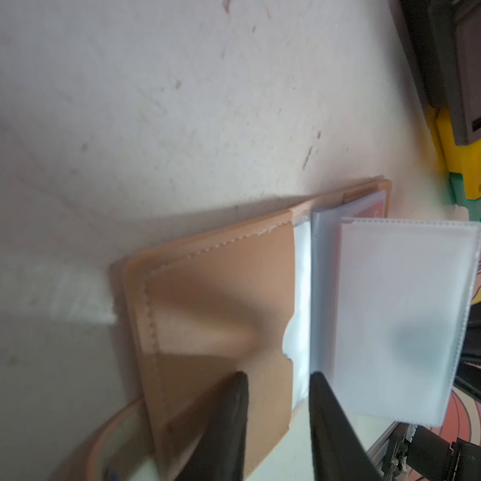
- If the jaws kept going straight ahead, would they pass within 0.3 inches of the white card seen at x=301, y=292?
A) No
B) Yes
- A
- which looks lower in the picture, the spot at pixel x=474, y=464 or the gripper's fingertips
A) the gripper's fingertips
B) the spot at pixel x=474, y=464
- B
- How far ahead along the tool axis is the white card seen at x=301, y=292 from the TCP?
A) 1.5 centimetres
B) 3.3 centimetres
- B
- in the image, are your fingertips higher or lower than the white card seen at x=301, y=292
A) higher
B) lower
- B
